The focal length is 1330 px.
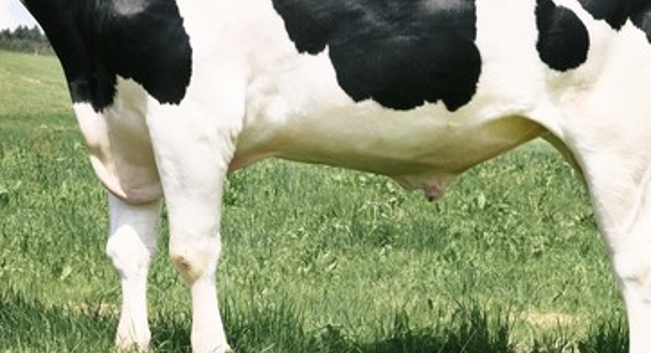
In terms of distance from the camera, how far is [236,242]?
987cm

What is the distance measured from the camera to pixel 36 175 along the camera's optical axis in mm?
12641

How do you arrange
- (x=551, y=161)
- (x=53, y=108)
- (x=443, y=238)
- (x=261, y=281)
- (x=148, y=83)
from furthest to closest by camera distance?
(x=53, y=108), (x=551, y=161), (x=443, y=238), (x=261, y=281), (x=148, y=83)

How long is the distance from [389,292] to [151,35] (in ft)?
10.5

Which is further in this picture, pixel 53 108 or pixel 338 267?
pixel 53 108

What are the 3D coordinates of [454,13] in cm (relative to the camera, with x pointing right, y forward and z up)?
(56, 598, 72)

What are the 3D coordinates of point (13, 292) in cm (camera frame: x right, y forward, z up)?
(-169, 716, -64)

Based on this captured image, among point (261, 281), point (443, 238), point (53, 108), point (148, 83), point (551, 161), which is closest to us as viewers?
point (148, 83)

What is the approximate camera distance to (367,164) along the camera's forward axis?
6376 millimetres

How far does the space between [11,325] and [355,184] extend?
6.36 m

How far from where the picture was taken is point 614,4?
612cm

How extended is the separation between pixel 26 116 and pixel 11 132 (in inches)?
706

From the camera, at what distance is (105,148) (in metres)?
6.37

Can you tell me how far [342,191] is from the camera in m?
11.9

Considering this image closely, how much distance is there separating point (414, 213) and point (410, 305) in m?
3.18

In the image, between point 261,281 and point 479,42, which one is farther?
point 261,281

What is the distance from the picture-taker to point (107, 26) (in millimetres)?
6042

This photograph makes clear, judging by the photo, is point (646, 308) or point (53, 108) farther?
point (53, 108)

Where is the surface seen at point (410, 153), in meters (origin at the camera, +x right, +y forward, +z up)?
(0.39, 6.27, 0.11)

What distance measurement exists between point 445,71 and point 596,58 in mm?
669

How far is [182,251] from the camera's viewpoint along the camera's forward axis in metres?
6.04

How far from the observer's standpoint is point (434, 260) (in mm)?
9821

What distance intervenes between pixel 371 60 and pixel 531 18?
72cm
